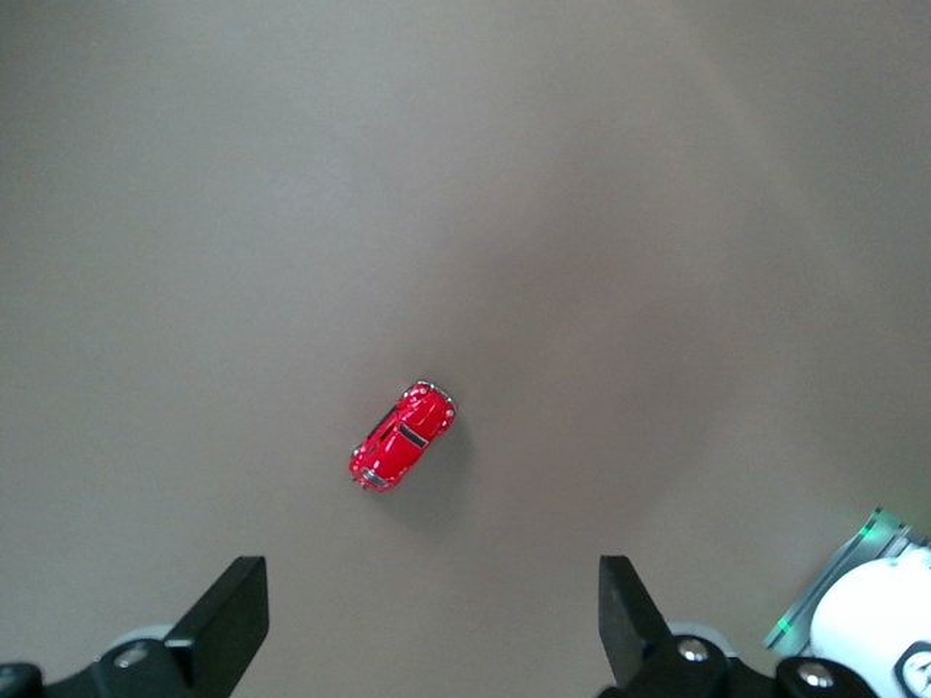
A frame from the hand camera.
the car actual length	10.5 cm
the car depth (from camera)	47.2 cm
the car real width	4.5 cm
